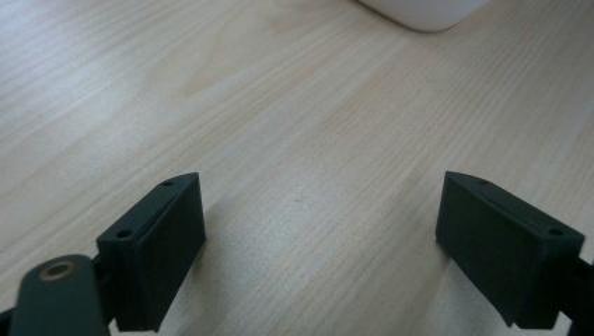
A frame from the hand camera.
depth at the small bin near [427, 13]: 14.4 cm
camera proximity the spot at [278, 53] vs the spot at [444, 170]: the spot at [444, 170]
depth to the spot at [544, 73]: 14.3 cm
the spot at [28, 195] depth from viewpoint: 11.0 cm
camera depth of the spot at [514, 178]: 11.6 cm
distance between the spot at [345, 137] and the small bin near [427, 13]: 7.7 cm
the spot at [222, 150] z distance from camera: 12.1 cm
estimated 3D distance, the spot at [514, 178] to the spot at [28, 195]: 18.2 cm
